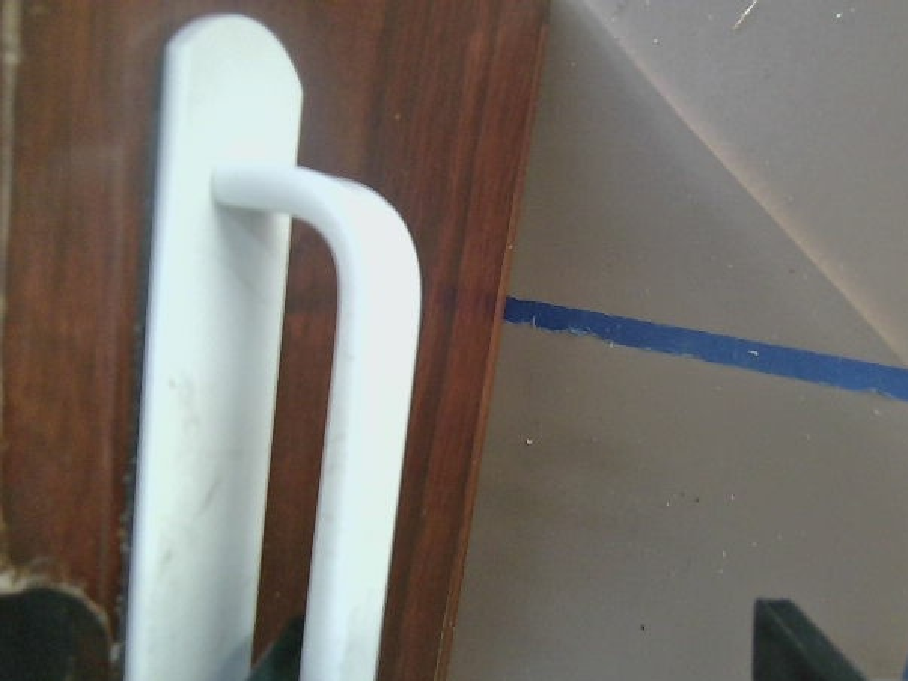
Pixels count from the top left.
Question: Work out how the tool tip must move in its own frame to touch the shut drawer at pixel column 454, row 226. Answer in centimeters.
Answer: 2.1 to the left, 9.4 up, 5.7 forward

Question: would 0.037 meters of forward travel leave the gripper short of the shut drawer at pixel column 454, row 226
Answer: Yes

